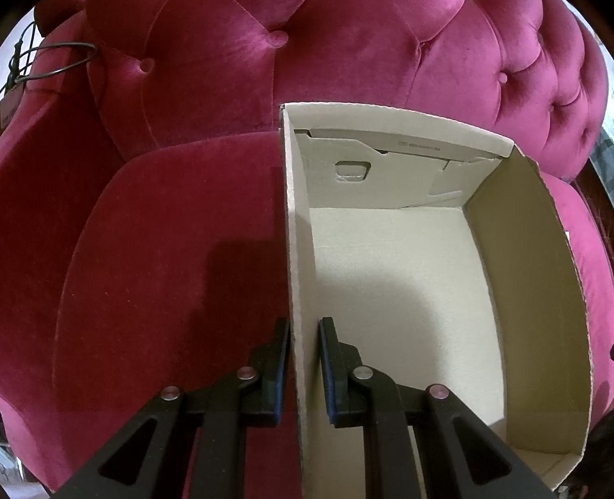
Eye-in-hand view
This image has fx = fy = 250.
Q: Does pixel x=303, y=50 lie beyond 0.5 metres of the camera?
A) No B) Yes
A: A) No
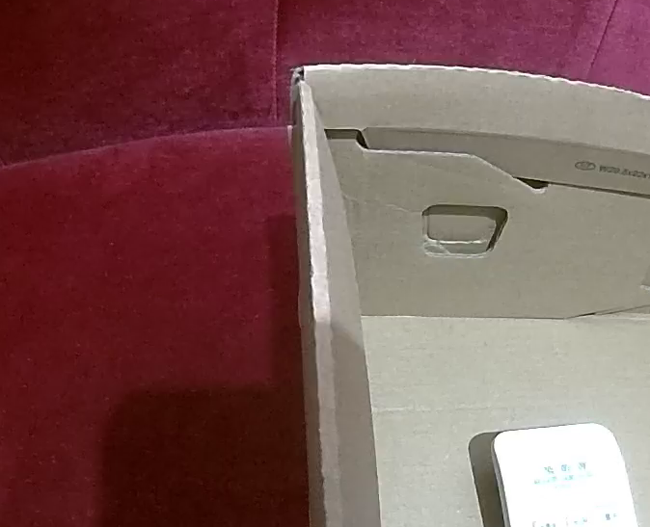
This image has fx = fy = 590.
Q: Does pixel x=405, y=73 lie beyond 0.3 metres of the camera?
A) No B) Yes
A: A) No
